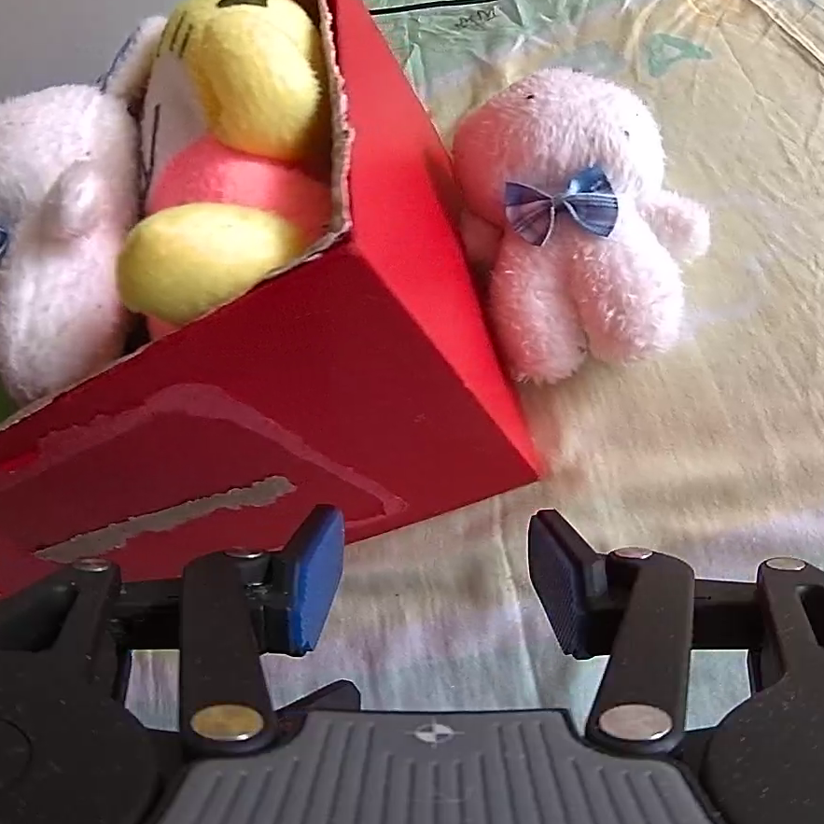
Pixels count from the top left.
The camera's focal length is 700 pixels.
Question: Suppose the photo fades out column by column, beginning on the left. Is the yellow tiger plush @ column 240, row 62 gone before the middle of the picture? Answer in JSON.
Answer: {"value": "yes"}

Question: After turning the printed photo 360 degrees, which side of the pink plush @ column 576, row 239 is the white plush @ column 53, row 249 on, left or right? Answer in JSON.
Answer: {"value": "left"}

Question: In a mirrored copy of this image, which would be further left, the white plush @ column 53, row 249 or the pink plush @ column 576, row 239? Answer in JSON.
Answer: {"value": "the pink plush"}

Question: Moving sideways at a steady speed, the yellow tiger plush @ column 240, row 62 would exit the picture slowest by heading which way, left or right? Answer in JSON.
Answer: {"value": "right"}

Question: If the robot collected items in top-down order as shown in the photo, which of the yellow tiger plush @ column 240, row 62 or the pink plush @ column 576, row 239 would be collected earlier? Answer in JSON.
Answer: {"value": "the yellow tiger plush"}

